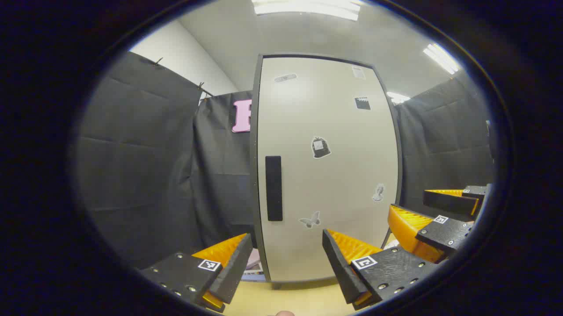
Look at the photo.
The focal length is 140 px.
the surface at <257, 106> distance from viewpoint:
0.298 m.
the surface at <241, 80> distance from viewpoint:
2.220 m.
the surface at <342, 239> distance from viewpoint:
0.104 m.
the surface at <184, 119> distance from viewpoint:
0.851 m.
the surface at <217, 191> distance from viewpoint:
0.868 m.
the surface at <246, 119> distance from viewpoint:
1.009 m.
